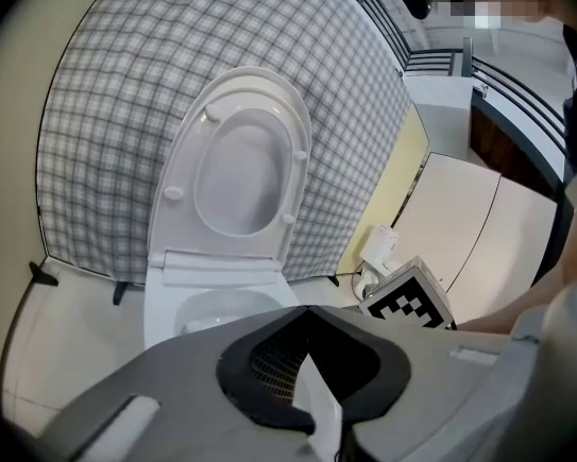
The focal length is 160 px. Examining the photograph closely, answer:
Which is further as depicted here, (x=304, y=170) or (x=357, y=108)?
(x=357, y=108)

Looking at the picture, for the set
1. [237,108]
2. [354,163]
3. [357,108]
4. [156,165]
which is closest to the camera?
[237,108]

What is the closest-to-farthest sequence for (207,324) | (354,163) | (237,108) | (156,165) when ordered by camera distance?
(237,108) < (207,324) < (156,165) < (354,163)

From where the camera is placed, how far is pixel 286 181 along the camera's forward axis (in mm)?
431

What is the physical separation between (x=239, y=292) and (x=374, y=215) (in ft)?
4.270

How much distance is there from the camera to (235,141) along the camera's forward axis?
0.372 metres

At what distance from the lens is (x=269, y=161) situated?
1.439 ft

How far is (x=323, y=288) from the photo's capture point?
1.281 metres

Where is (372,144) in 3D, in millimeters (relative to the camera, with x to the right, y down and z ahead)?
(551, -567, 889)

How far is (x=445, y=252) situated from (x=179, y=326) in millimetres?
2007

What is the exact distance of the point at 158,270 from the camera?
0.311 m

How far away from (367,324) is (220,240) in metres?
0.379

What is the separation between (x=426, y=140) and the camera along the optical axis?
4.045ft

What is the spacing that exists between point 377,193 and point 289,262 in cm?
90.0

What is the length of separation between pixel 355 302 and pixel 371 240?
0.547 meters

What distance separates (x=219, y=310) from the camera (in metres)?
0.399

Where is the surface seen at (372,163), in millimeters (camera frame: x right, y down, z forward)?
(581, -471, 969)

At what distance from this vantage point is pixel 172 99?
372 millimetres

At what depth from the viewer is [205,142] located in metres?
0.288

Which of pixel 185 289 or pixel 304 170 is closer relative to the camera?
pixel 185 289

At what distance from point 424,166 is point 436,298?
2.156 metres

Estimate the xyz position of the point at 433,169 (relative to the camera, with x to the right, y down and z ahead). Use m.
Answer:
(1.656, -0.693, 1.356)
